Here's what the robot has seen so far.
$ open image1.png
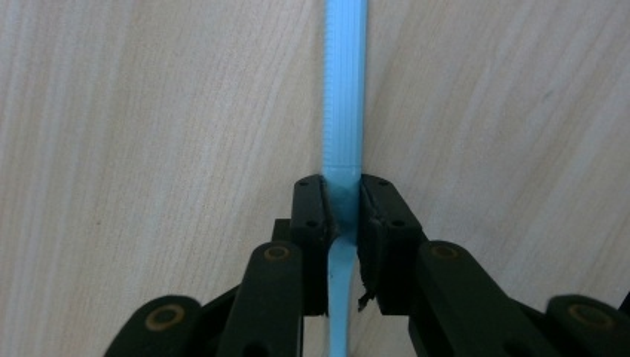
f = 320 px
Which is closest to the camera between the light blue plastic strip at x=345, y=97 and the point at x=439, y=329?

the point at x=439, y=329

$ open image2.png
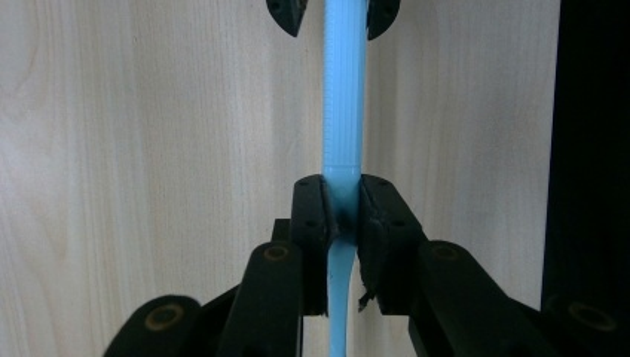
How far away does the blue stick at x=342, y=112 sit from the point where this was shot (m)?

0.088 m

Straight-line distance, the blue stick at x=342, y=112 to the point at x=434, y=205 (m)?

0.085 m

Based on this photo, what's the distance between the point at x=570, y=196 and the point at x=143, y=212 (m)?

0.214 m

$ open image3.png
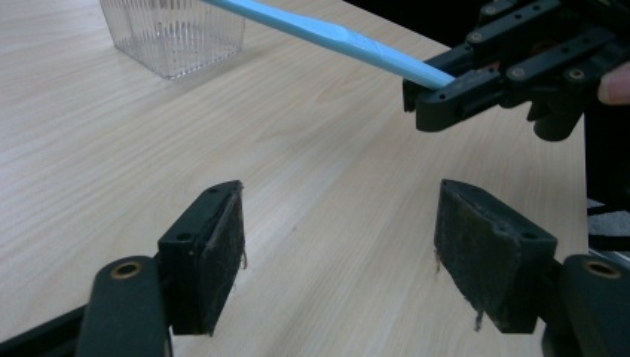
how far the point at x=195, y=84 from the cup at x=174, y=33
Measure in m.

0.044 m

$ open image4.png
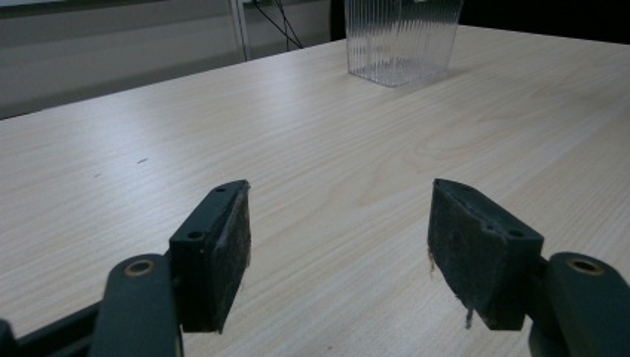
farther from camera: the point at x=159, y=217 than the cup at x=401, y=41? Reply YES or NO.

NO

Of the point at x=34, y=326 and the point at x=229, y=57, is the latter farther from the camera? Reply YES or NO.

YES

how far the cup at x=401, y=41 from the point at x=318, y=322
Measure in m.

0.287 m

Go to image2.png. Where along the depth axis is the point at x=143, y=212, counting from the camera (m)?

0.165 m

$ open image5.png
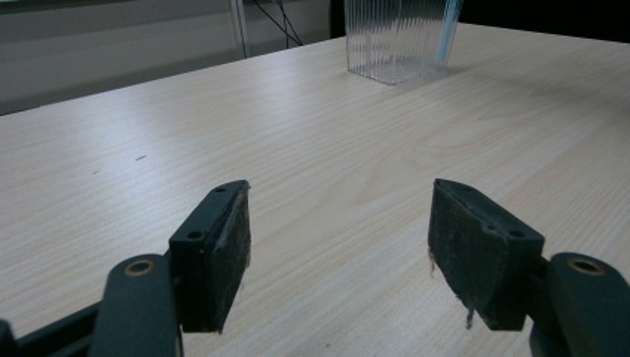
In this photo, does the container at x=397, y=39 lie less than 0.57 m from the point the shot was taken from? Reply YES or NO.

YES

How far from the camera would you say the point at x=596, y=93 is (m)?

0.314 m

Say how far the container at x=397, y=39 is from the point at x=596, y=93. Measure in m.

0.202 m

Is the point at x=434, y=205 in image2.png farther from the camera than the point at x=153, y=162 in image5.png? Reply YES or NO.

NO

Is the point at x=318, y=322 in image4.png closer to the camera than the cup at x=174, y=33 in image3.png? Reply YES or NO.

YES

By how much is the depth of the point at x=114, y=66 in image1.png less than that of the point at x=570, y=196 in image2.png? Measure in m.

0.055 m

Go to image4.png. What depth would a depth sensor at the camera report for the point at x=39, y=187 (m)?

0.230 m

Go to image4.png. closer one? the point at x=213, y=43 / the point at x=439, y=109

the point at x=439, y=109

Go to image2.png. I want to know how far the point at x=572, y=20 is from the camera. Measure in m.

0.142 m

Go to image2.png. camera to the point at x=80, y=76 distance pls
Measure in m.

0.157 m

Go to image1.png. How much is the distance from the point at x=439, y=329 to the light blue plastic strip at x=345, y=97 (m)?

0.059 m

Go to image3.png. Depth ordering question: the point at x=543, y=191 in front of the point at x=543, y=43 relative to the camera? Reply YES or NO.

NO

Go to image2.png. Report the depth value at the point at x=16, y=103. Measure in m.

0.162 m

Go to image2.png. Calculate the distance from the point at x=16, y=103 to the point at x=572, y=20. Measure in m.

0.268 m

